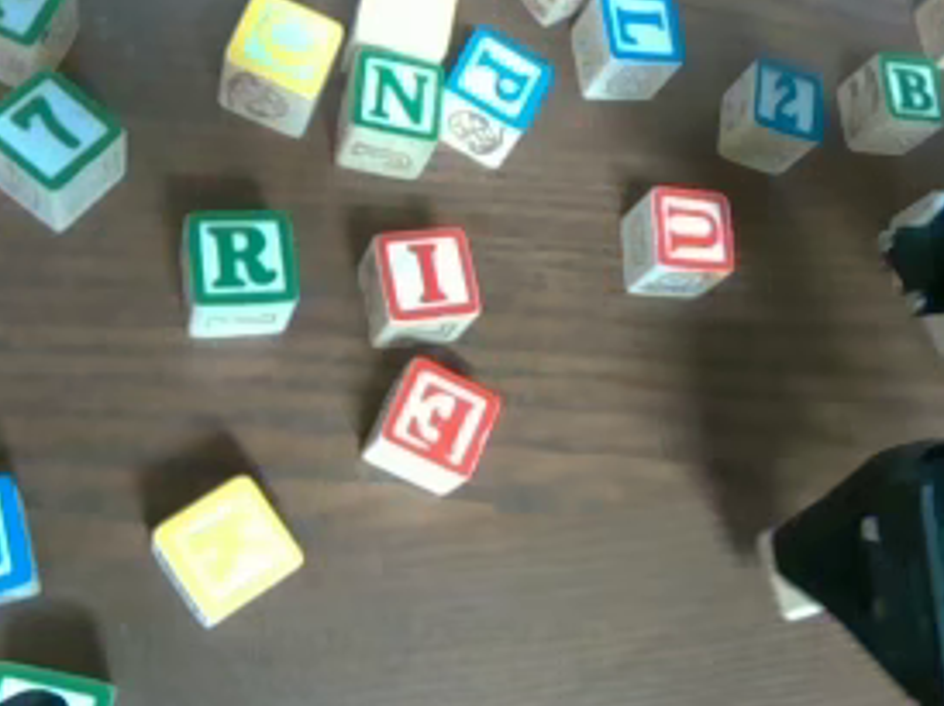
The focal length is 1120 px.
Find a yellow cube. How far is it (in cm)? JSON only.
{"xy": [225, 549], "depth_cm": 30.7}
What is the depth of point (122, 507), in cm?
32.8
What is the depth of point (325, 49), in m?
0.360
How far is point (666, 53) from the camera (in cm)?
41.3
